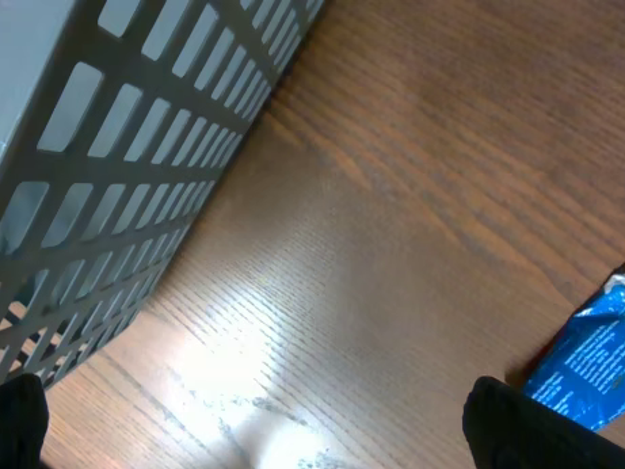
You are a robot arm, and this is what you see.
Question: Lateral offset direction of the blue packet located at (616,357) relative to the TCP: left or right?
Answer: right

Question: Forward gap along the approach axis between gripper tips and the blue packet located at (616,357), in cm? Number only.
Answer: 14.5

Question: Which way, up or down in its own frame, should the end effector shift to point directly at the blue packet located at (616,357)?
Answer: down

